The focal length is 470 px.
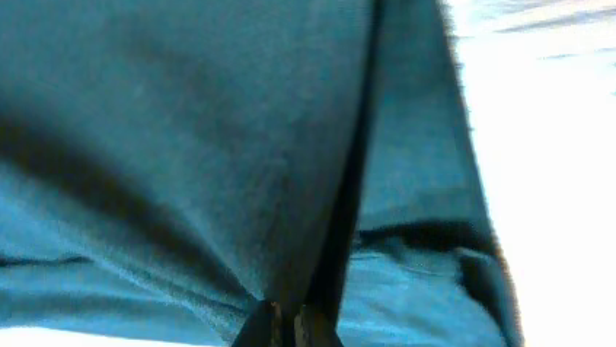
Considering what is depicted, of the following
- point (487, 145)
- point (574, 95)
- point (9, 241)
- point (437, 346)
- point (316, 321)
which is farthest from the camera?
point (9, 241)

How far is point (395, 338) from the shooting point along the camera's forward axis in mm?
259

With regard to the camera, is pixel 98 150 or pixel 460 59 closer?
pixel 460 59

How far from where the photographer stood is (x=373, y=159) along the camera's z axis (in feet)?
0.66

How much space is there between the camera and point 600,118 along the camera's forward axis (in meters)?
0.16

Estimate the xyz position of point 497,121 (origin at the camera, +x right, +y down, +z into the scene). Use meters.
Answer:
(0.069, -0.019, 0.175)

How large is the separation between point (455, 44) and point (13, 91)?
23.3 cm

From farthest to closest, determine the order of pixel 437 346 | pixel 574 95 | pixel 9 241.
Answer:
pixel 9 241 → pixel 437 346 → pixel 574 95

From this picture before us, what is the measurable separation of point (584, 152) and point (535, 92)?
3.0cm

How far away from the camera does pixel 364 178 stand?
0.686ft

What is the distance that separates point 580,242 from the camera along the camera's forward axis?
196mm

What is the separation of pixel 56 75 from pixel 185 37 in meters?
0.09

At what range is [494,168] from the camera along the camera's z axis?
18.7 cm

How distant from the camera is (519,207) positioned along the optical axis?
0.20 metres

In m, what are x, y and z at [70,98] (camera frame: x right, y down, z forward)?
(-0.125, -0.040, 0.242)

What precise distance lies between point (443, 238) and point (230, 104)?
0.11 meters

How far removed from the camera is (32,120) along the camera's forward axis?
26.1 cm

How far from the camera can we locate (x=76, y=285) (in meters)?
0.36

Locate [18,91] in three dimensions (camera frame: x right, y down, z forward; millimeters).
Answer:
(-161, -46, 253)

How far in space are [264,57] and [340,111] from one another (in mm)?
37

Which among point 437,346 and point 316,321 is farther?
point 437,346

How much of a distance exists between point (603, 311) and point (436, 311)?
0.232 feet
